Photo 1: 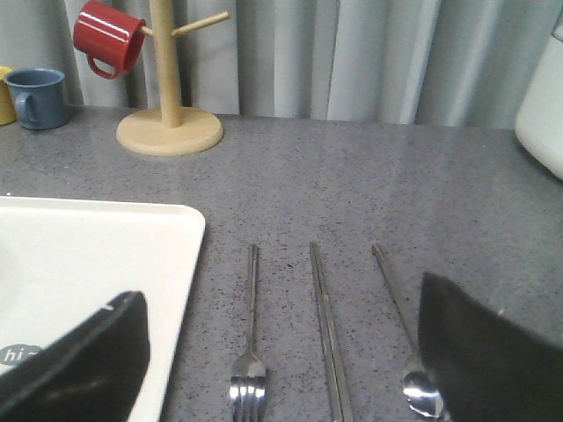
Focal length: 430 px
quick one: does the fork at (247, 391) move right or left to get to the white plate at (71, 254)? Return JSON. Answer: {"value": "left"}
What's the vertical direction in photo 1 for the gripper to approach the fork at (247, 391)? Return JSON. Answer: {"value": "down"}
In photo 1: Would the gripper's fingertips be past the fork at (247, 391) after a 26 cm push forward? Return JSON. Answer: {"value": true}
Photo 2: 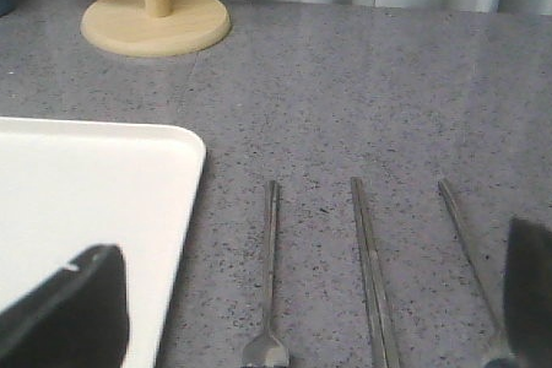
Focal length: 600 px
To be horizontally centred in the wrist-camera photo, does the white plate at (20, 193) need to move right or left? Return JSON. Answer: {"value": "right"}
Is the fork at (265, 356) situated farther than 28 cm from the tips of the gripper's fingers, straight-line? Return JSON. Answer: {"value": false}
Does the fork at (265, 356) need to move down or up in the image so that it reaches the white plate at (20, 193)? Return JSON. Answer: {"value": "up"}
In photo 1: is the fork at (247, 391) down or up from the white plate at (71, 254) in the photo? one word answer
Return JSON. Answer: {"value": "down"}
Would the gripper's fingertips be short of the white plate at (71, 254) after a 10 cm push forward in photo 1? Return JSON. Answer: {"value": true}
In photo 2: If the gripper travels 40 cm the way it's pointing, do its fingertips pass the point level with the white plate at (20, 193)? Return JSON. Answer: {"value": true}
